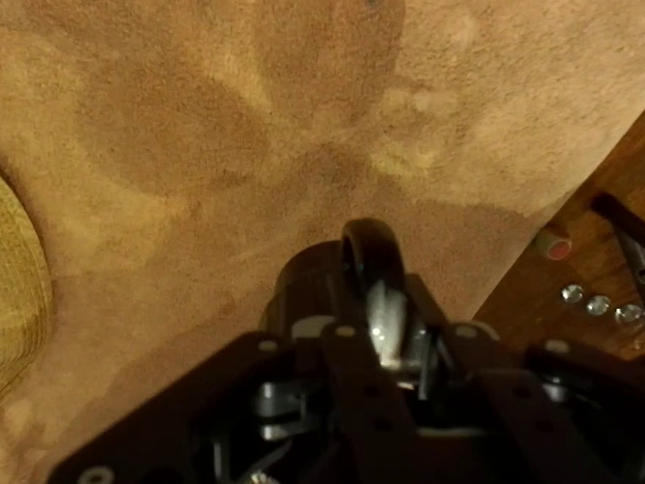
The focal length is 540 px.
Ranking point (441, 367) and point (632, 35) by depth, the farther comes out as point (632, 35).
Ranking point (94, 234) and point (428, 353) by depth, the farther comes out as point (94, 234).
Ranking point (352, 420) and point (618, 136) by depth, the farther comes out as point (618, 136).
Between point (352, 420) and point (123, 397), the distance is 442 millimetres.
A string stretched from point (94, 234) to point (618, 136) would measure 387 millimetres.
